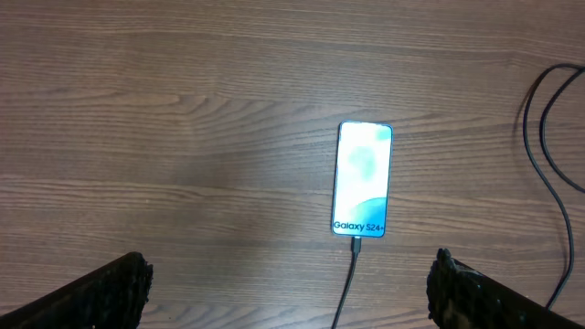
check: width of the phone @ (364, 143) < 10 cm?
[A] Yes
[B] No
A
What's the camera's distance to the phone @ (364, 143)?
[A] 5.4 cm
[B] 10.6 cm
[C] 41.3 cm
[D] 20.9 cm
C
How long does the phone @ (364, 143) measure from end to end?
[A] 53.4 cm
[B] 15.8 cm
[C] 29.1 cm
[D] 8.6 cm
B
